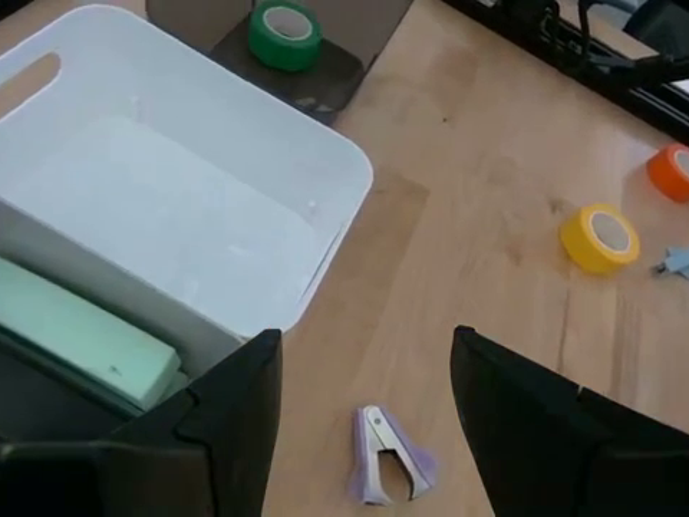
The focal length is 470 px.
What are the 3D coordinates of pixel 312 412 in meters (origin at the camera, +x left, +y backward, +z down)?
(0.019, -0.273, 0.091)

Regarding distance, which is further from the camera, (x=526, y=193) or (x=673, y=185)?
(x=673, y=185)

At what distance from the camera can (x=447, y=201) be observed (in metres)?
0.39

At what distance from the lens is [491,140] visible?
452mm

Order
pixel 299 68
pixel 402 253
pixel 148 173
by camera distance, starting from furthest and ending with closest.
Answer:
pixel 299 68
pixel 402 253
pixel 148 173

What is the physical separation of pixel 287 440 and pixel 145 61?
241mm

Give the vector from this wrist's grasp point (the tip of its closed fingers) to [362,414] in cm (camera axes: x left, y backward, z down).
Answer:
(-0.6, -16.5, 7.2)

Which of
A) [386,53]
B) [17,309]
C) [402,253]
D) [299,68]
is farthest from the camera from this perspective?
[386,53]

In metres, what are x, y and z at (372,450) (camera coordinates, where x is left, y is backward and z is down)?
(-0.015, -0.259, 0.107)

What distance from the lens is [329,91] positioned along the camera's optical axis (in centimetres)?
40.4

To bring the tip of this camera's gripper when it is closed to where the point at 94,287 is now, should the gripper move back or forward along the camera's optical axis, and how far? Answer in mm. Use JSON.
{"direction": "forward", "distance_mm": 104}

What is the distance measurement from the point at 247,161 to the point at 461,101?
252 mm

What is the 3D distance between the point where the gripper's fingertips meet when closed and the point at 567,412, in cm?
5.0

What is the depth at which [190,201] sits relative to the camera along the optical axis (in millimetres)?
308

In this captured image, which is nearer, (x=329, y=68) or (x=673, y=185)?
(x=329, y=68)

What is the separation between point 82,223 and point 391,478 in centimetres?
24.0

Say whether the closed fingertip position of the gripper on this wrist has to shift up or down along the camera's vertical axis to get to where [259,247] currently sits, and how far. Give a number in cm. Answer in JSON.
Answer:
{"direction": "up", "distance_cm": 2.7}

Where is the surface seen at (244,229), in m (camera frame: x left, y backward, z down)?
(0.068, -0.313, -0.020)

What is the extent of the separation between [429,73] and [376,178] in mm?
160

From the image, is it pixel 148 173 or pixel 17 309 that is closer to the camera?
pixel 17 309

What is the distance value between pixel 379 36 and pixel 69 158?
0.884ft

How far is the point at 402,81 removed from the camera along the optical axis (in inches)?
17.68

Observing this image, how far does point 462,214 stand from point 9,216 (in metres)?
0.32

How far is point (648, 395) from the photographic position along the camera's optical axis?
36.7 centimetres

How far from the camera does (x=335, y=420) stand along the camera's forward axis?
27.6 centimetres

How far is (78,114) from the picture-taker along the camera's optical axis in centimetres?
28.8

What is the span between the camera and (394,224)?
1.189ft
